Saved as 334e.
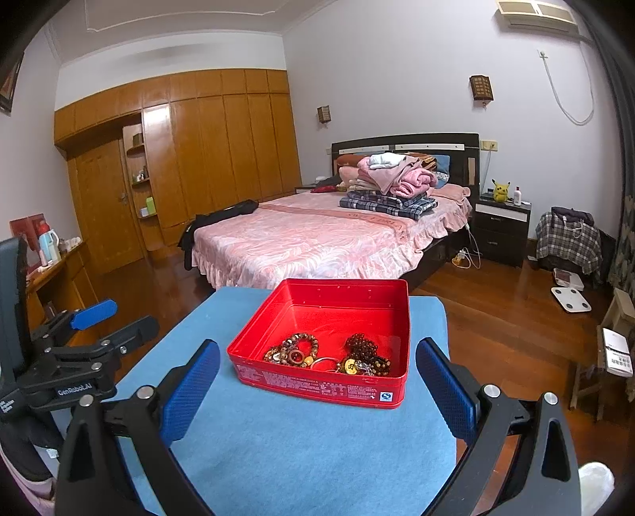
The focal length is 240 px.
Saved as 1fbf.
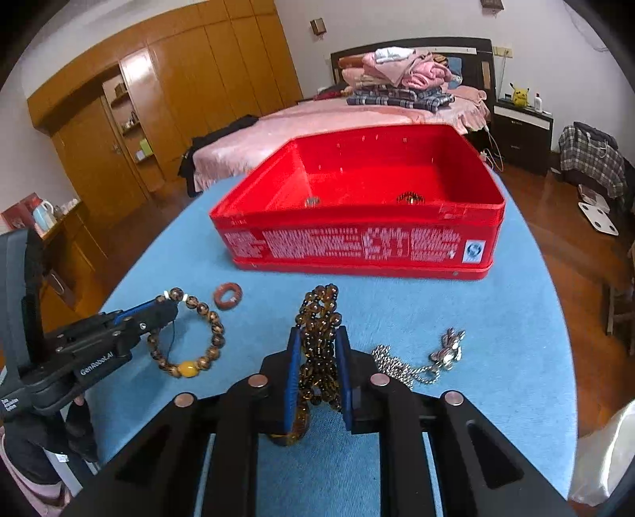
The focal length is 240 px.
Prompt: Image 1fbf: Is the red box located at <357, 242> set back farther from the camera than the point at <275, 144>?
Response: Nope.

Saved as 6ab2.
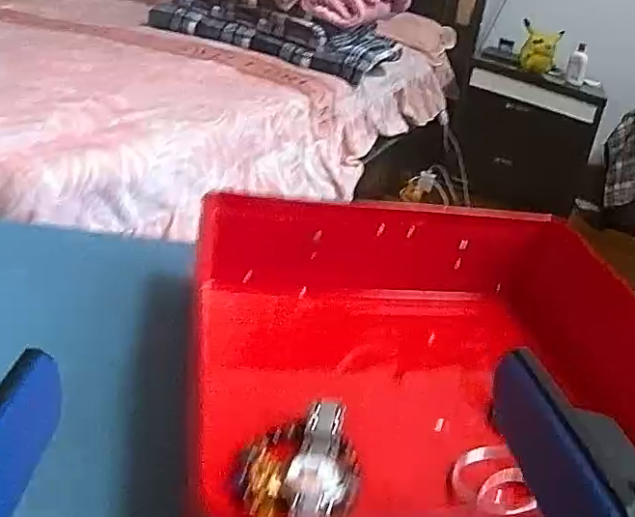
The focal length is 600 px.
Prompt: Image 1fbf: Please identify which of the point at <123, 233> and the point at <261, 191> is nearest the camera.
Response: The point at <261, 191>.

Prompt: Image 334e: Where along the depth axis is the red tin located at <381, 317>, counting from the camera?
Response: 0.45 m.

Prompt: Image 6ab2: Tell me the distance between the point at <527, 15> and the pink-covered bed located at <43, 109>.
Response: 1.99 m.

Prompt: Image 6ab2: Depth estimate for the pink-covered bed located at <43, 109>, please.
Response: 0.73 m.

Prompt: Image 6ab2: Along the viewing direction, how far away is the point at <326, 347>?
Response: 0.35 m.

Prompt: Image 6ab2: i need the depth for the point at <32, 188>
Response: 0.58 m.

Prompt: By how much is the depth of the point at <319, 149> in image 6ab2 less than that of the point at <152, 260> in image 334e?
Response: 1.63 m.

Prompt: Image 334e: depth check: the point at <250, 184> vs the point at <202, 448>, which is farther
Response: The point at <250, 184>.

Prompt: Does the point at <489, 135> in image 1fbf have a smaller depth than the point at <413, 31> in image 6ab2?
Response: Yep.

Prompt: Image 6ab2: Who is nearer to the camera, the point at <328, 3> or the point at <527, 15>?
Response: The point at <328, 3>.

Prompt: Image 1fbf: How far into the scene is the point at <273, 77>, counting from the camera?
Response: 2.63 m.

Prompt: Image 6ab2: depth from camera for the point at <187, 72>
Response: 1.06 m.

